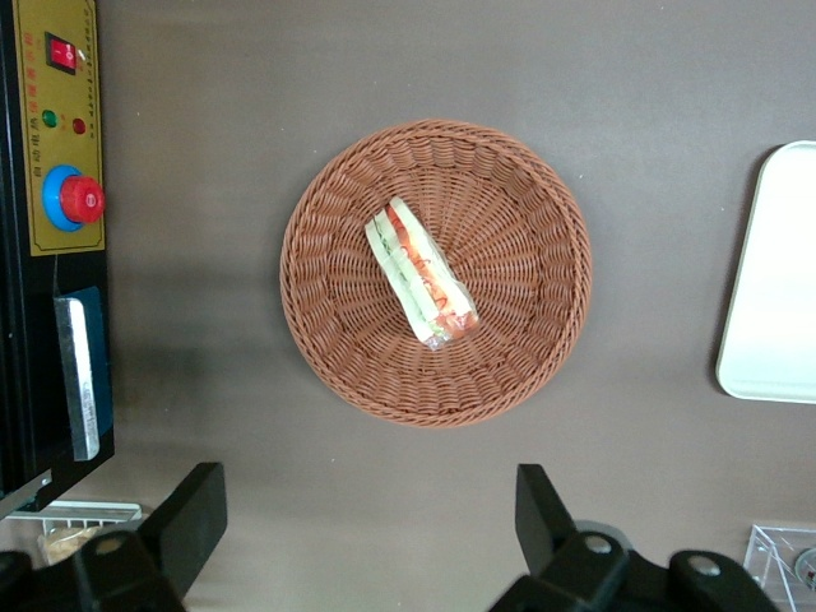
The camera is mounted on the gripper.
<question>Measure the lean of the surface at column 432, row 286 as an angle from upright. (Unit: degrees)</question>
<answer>52</answer>
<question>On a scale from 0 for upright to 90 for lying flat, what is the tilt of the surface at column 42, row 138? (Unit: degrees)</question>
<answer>3</answer>
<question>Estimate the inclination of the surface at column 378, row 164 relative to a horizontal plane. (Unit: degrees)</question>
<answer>60</answer>
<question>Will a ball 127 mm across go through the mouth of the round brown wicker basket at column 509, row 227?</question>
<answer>Yes</answer>
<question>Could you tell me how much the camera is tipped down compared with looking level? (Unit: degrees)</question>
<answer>78</answer>
